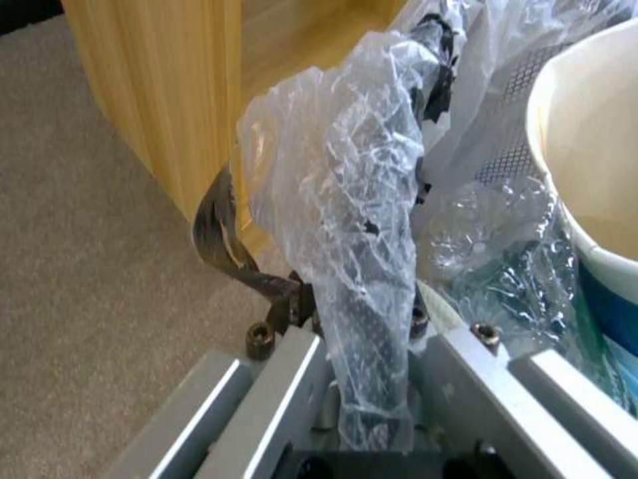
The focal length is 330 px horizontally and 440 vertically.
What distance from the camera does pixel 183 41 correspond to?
0.334 meters

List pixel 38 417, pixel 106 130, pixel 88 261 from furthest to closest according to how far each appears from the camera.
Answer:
1. pixel 106 130
2. pixel 88 261
3. pixel 38 417

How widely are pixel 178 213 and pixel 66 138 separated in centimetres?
23.3

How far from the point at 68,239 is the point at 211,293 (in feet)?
0.745

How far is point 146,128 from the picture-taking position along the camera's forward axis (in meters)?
0.499

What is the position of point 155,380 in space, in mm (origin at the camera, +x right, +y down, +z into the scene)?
(-218, 139, 432)

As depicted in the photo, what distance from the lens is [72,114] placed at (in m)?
0.590

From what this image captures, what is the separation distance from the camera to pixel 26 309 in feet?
1.437

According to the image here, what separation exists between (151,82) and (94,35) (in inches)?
6.06

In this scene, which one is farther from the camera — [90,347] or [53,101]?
[53,101]

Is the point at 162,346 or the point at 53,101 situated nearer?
the point at 162,346

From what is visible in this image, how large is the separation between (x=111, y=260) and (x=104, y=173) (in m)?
0.135

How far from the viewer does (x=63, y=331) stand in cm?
43.6

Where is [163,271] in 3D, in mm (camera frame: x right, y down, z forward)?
(-238, 34, 498)

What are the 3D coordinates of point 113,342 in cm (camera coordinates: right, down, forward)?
(-28.1, 10.4, 44.2)

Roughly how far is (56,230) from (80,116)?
0.625ft

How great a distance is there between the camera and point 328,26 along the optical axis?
856 mm

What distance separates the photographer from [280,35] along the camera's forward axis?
78.0 centimetres

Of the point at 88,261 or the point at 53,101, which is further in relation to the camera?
the point at 53,101

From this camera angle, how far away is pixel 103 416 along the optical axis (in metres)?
0.404

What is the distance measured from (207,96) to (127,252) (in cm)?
26.6

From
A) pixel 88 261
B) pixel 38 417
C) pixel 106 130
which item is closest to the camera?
pixel 38 417

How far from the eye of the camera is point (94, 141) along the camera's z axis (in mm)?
574
